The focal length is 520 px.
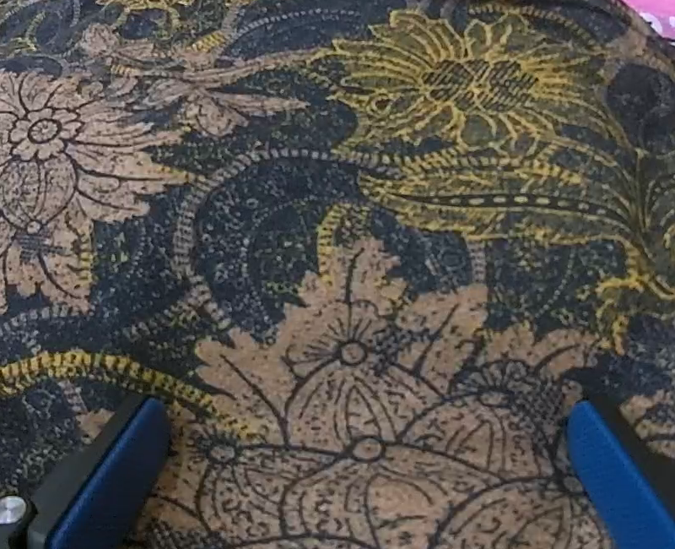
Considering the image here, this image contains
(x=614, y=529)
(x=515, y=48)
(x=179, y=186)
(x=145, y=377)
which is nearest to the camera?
(x=614, y=529)

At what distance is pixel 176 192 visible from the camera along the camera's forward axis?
13.9 centimetres

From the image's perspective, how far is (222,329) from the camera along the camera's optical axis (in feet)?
0.402

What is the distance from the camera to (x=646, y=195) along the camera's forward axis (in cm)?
13.6

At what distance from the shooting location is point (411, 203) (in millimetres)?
138

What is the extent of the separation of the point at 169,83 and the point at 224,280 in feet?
0.299

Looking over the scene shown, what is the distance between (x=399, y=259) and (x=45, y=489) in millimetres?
95

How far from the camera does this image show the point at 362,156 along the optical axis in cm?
14.9

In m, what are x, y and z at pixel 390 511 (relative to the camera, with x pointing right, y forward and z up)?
(0.010, 0.098, -0.049)

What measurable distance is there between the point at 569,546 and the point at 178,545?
0.080 m

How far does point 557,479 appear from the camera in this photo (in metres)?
0.096

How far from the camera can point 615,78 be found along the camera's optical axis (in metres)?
0.159

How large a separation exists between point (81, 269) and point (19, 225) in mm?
34

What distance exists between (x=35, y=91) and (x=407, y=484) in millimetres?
198

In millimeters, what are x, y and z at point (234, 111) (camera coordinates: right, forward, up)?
(-34, 159, 52)

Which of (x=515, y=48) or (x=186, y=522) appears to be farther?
(x=515, y=48)

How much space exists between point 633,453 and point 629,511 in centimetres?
1.1

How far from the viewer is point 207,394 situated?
0.115 m

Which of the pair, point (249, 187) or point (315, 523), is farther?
point (249, 187)

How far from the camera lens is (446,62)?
170mm

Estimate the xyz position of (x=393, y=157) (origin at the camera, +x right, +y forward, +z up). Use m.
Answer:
(0.016, 0.148, 0.034)

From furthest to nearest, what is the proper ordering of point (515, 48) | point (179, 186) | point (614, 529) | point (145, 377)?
point (515, 48), point (179, 186), point (145, 377), point (614, 529)

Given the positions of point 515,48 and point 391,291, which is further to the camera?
point 515,48
